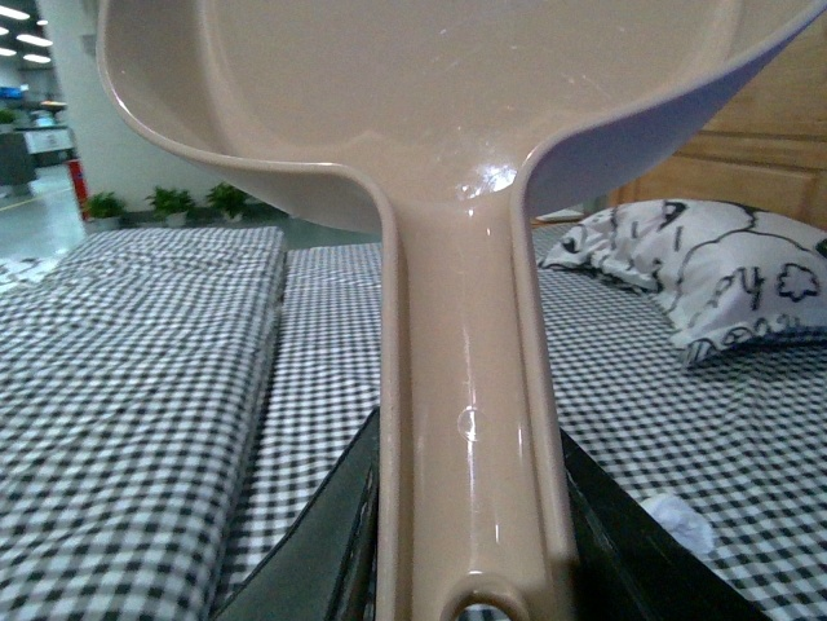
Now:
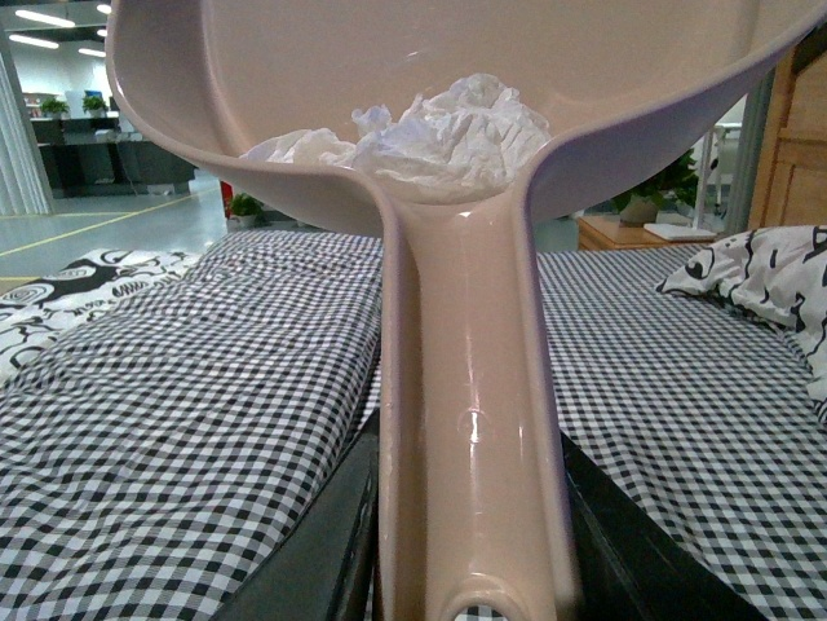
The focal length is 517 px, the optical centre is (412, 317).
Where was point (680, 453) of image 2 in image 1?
[577, 408]
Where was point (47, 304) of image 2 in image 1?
out of view
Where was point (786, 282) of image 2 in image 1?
[646, 250]
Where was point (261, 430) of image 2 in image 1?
[160, 436]
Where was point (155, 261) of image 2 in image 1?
[2, 270]
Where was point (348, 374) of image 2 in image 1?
[250, 369]
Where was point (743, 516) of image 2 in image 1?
[635, 456]
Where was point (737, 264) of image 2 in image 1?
[604, 237]
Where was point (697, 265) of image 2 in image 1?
[571, 241]
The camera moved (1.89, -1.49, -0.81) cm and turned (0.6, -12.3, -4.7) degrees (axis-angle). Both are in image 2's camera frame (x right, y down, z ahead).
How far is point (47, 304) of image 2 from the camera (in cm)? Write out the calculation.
Match in image 1: out of view, so can't triangulate
Depth ≈ 104.6 cm
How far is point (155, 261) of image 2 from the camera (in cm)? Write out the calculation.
Match in image 1: (2, 270)
Lens distortion: small
Corrected for the turn = (2, 270) rotated by (-0.6, 12.3, 4.7) degrees = (163, 256)
Shift in x = 163 − 155 = 8 px, too small to triangulate
Depth ≈ 135.0 cm
